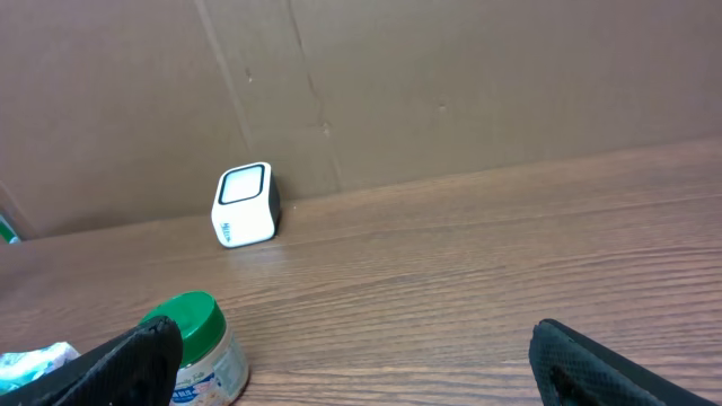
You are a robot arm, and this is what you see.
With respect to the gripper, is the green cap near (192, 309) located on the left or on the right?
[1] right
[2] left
[2]
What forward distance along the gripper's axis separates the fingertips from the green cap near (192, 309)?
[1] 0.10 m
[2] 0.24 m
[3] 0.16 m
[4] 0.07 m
[3]
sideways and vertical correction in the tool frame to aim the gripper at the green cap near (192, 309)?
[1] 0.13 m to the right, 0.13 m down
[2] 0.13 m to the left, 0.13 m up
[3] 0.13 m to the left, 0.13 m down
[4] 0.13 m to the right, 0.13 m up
[3]
